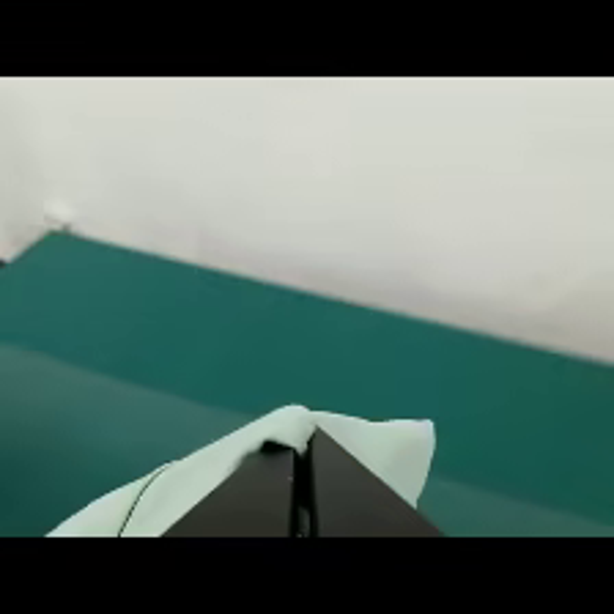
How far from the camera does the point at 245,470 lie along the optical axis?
5.19 inches

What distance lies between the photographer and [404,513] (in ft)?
0.36

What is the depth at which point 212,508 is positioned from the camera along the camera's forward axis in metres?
0.11
